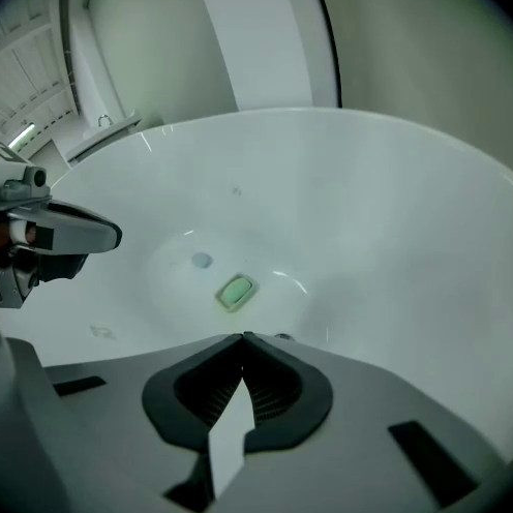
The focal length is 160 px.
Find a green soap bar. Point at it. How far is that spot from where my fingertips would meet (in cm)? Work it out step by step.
Where the fingertips would meet: at (233, 328), depth ≈ 10.7 cm
Green soap bar: at (237, 289), depth ≈ 45.5 cm
Forward = object depth − fingertip depth = 45.5 − 10.7 = 34.8 cm
Right of the fingertips ≈ -0.9 cm
Down from the fingertips ≈ 4.7 cm
Total distance = √(forward² + right² + down²) = √(34.8² + (-0.9)² + 4.7²) = 35.1 cm
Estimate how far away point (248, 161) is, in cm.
35.7
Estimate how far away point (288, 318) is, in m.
0.39
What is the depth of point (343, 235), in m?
0.29
